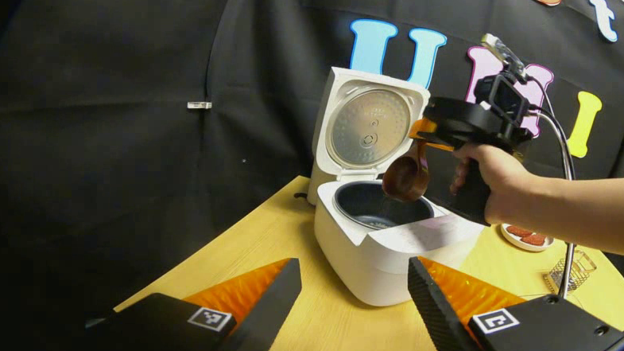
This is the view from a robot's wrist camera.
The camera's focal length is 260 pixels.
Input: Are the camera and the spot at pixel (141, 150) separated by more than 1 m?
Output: nope
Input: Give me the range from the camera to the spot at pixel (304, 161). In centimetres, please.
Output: 95.8 cm
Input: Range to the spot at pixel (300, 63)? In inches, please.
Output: 31.6 in
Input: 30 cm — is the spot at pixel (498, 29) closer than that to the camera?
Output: nope
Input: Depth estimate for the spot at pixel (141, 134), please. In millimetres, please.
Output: 672 mm
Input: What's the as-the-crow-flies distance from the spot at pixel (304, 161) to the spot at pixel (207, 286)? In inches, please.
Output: 26.0 in
